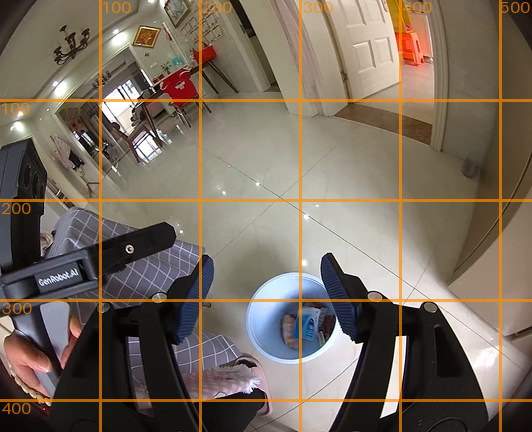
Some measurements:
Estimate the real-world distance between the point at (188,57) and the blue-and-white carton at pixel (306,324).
Roughly 4369mm.

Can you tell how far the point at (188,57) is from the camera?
Roughly 2994mm.

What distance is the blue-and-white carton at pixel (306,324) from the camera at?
Roughly 564mm.

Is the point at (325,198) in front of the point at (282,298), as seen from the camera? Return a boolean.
False

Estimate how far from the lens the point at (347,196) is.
Roughly 909mm.

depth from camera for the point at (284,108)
Roughly 1772mm.

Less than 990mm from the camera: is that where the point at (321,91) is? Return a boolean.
False

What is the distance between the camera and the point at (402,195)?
Roughly 789mm.

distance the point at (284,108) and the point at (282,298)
Roughly 1682mm.

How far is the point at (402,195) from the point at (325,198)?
Roughly 377mm.

